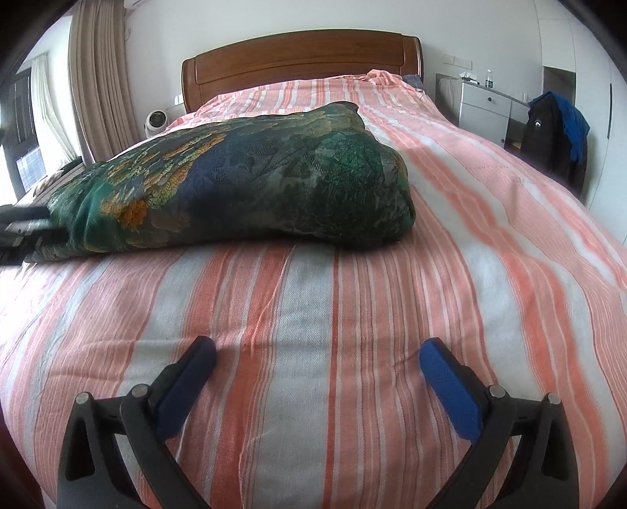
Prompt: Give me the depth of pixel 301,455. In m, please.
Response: From the viewpoint of this photo, pixel 301,455 is 0.077 m away.

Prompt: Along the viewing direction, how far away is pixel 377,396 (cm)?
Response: The depth of pixel 377,396 is 9.4 cm.

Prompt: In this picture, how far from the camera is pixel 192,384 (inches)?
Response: Pixel 192,384 lies at roughly 3.1 in from the camera.

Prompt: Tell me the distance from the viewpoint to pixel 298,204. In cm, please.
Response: Pixel 298,204 lies at roughly 13.7 cm from the camera.

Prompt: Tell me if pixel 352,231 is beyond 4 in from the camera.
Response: Yep.

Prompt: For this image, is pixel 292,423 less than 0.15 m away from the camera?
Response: Yep.

